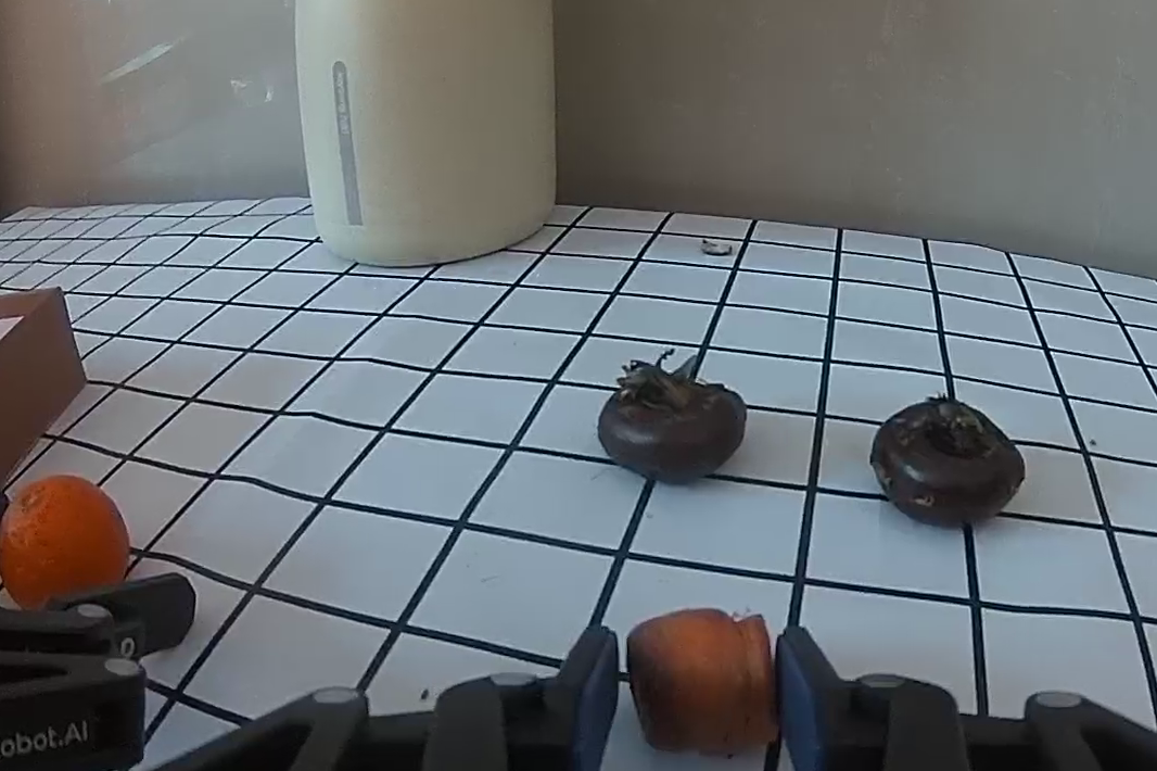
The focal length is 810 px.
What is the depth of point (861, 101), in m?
0.413
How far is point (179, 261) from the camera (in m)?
0.395
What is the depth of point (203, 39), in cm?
45.1
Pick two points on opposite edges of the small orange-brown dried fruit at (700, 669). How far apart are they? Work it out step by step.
Real size ≈ 2.7 cm
Edge pixels: (698, 608), (705, 755)
Size in the image = √((705 - 698)² + (755 - 608)²) = 147 px
